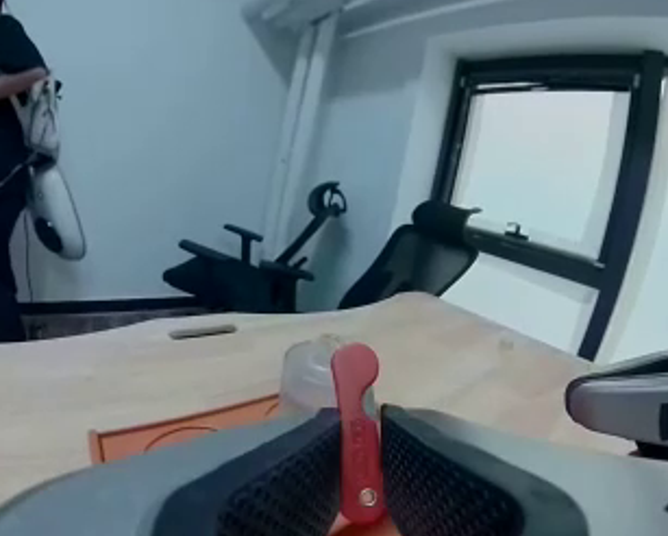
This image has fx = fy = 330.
- How far is the point at x=566, y=175 from the point at x=353, y=218, in metres?
= 1.028
- Depth comparison between the point at x=353, y=218 and the point at x=614, y=240: which is farther?
= point at x=353, y=218
- What's the range from the camera to the point at x=440, y=234, in metres?
= 1.243
- Order the point at x=625, y=118 and the point at x=566, y=175 by distance to the camera: which is closest?
= point at x=625, y=118
- how far away is the point at x=392, y=286 from the camera in this shot
In metres, please.
= 1.255
- How far into the scene is the point at x=577, y=345, counting from the camera, in metres?
= 1.131
